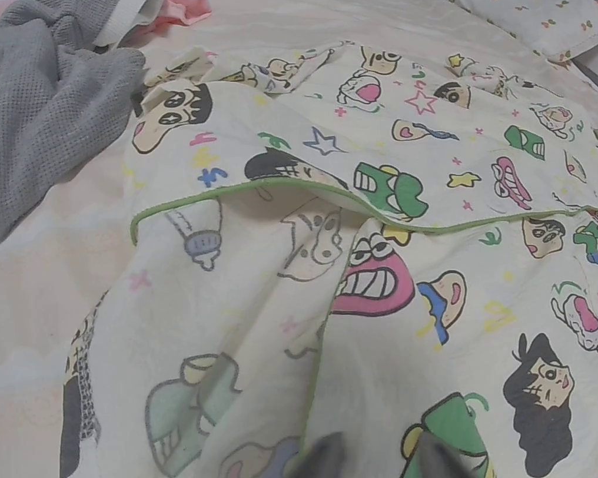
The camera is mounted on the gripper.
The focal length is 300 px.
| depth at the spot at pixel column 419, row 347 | 10.2 cm. |
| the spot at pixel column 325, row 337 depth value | 11.3 cm. |
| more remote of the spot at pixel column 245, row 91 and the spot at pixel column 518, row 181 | The spot at pixel column 518, row 181. |
